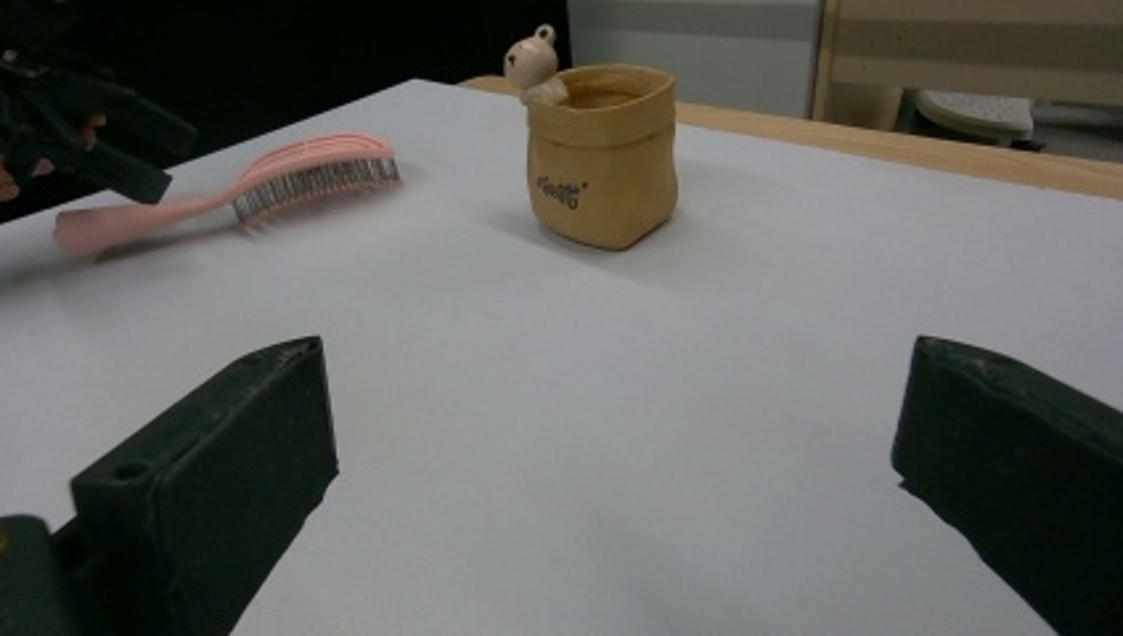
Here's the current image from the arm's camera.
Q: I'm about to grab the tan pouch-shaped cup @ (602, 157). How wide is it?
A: Probably around 77 mm.
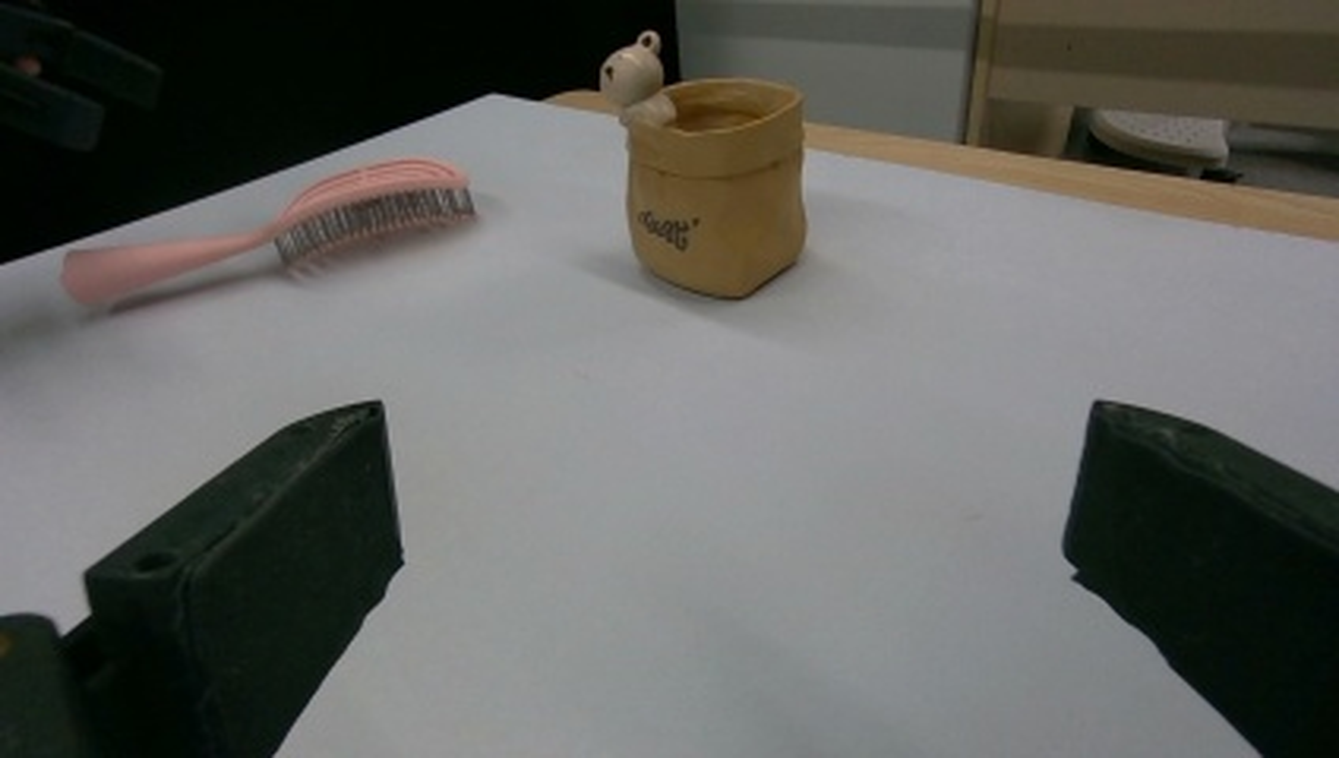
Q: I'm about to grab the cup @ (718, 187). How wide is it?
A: Probably around 77 mm.
